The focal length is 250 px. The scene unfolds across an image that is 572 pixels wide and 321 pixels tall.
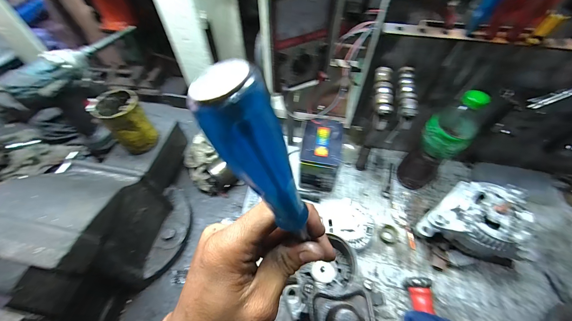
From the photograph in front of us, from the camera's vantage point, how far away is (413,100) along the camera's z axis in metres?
0.42

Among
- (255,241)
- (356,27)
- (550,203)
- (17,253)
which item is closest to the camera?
(255,241)

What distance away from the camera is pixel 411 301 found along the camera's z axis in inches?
18.93

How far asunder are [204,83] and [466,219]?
795 millimetres

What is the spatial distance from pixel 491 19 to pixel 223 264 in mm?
460

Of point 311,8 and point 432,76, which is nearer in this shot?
point 311,8

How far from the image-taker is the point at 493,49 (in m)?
0.39

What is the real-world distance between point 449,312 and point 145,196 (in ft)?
2.06

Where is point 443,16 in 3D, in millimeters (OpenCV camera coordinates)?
(238, -217, 378)

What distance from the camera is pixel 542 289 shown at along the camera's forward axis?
497 millimetres

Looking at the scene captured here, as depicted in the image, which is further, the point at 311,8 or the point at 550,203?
the point at 550,203

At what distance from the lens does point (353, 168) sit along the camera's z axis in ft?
2.17

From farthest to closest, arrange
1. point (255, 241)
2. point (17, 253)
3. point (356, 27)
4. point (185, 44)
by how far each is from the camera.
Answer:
point (185, 44) > point (356, 27) > point (17, 253) > point (255, 241)

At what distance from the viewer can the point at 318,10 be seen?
1.256ft

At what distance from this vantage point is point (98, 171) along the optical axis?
47.7cm

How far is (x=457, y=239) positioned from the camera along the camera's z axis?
491mm

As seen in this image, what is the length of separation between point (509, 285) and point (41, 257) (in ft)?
2.59

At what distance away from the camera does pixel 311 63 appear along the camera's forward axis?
0.45m

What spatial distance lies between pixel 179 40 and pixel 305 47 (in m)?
0.52

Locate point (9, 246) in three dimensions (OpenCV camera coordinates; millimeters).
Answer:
(-346, 108, 314)

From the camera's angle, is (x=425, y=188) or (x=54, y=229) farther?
(x=425, y=188)

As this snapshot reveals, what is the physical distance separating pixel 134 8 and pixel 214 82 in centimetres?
43.1

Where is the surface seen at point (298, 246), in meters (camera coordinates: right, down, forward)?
(0.009, 0.062, 0.180)
